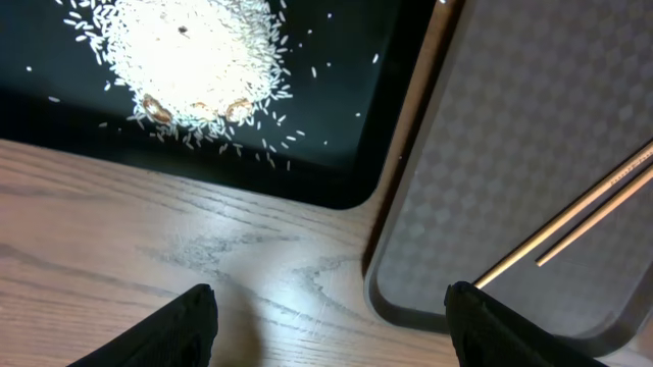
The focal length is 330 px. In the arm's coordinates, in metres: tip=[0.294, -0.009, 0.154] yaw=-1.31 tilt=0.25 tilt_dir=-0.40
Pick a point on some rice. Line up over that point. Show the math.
Rice: pixel (194, 51)
Going straight down, the gripper lands at: (294, 174)
Gap right in the picture ≈ -0.064 m
Gap up in the picture ≈ 0.085 m
Picture right, in the arm's axes = (cos(yaw), sin(yaw)) = (cos(-1.31), sin(-1.31)) = (0.258, -0.966)
Picture up, in the arm's axes = (-sin(yaw), cos(yaw)) = (0.966, 0.258)
Move = gap right × picture right + gap up × picture up = -0.064 × (0.258, -0.966) + 0.085 × (0.966, 0.258) = (0.066, 0.084) m
Goal = tip + move = (0.294, -0.009) + (0.066, 0.084) = (0.360, 0.075) m
Length of the move = √(0.066² + 0.084²) = 0.107 m
Lined up before moving (within 0.02 m)? 0.107 ≥ 0.02, so no
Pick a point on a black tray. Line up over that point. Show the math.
Black tray: pixel (337, 153)
Going straight down, the gripper lands at: (294, 174)
Gap right in the picture ≈ 0.032 m
Gap up in the picture ≈ 0.015 m
Picture right, in the arm's axes = (cos(yaw), sin(yaw)) = (cos(-1.31), sin(-1.31)) = (0.258, -0.966)
Picture up, in the arm's axes = (-sin(yaw), cos(yaw)) = (0.966, 0.258)
Move = gap right × picture right + gap up × picture up = 0.032 × (0.258, -0.966) + 0.015 × (0.966, 0.258) = (0.023, -0.027) m
Goal = tip + move = (0.294, -0.009) + (0.023, -0.027) = (0.317, -0.036) m
Length of the move = √(0.023² + (-0.027)²) = 0.035 m
Lined up before moving (within 0.02 m)? 0.035 ≥ 0.02, so no
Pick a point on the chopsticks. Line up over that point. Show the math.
Chopsticks: pixel (564, 221)
Going straight down, the gripper lands at: (294, 174)
Gap right in the picture ≈ 0.240 m
Gap up in the picture ≈ -0.050 m
Picture right, in the arm's axes = (cos(yaw), sin(yaw)) = (cos(-1.31), sin(-1.31)) = (0.258, -0.966)
Picture up, in the arm's axes = (-sin(yaw), cos(yaw)) = (0.966, 0.258)
Move = gap right × picture right + gap up × picture up = 0.240 × (0.258, -0.966) + (-0.050) × (0.966, 0.258) = (0.014, -0.245) m
Goal = tip + move = (0.294, -0.009) + (0.014, -0.245) = (0.308, -0.254) m
Length of the move = √(0.014² + (-0.245)²) = 0.245 m
Lined up before moving (within 0.02 m)? 0.245 ≥ 0.02, so no
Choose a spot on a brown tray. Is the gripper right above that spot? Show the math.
Brown tray: pixel (490, 153)
Going straight down, the gripper lands at: (294, 174)
Gap right in the picture ≈ 0.158 m
Gap up in the picture ≈ 0.014 m
Picture right, in the arm's axes = (cos(yaw), sin(yaw)) = (cos(-1.31), sin(-1.31)) = (0.258, -0.966)
Picture up, in the arm's axes = (-sin(yaw), cos(yaw)) = (0.966, 0.258)
Move = gap right × picture right + gap up × picture up = 0.158 × (0.258, -0.966) + 0.014 × (0.966, 0.258) = (0.054, -0.149) m
Goal = tip + move = (0.294, -0.009) + (0.054, -0.149) = (0.348, -0.158) m
Length of the move = √(0.054² + (-0.149)²) = 0.158 m
Lined up (within 0.02 m)? 0.158 ≥ 0.02, so no
